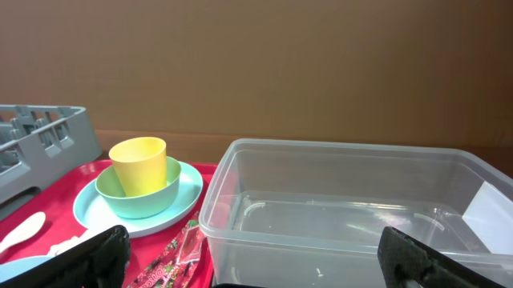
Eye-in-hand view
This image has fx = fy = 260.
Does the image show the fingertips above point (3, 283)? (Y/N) Y.
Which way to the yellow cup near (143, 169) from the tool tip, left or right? Looks like left.
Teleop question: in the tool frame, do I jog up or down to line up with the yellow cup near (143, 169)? To aim directly at the yellow cup near (143, 169), the end effector must shift, in its own frame, down.
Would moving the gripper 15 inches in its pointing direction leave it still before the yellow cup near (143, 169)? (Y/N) N.
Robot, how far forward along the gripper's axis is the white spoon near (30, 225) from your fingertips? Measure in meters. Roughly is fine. 0.19 meters.
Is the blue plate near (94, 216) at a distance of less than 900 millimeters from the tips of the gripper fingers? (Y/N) Y.
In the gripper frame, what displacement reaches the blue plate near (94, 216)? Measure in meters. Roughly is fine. Using the gripper's own axes, the move from the fingertips to the blue plate near (94, 216) is 0.22 meters to the left, 0.17 meters down and 0.21 meters forward.
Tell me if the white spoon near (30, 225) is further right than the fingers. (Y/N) N.
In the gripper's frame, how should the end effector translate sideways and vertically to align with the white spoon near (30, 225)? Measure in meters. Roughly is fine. The gripper should go 0.30 meters to the left and 0.17 meters down.
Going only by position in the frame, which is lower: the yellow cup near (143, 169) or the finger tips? In the frame, the finger tips appear lower than the yellow cup near (143, 169).
